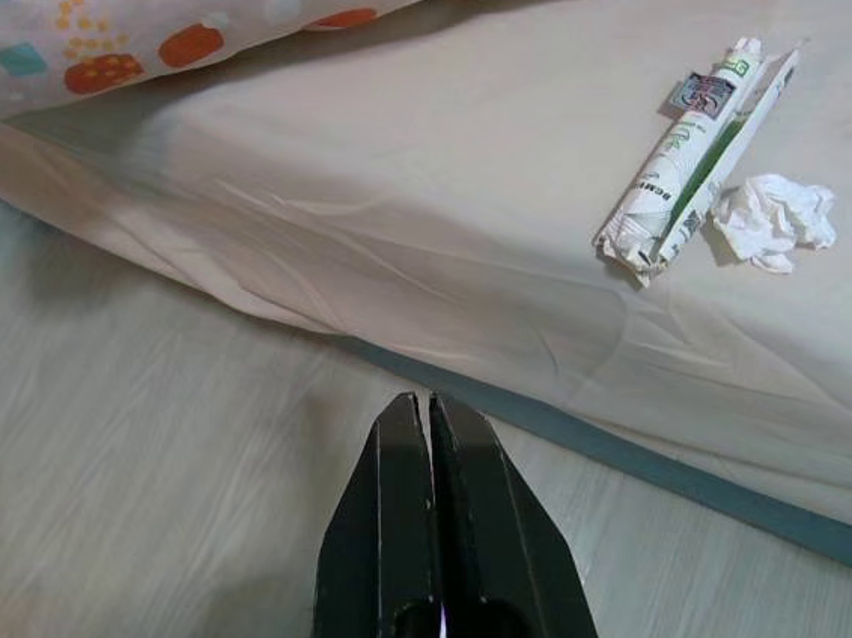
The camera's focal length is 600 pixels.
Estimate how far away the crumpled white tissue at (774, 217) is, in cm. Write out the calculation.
Physical span ≈ 4.2 cm
Endpoints: (761, 268), (785, 177)
Apparent span = √((785 - 761)² + (268 - 177)²) = 94 px
Distance from the camera = focal length × physical span / apparent span = 600 × 4.2 / 94 = 26.8 cm
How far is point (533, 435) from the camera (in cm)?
68.6
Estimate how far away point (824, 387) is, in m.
0.273
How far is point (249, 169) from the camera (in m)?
0.343
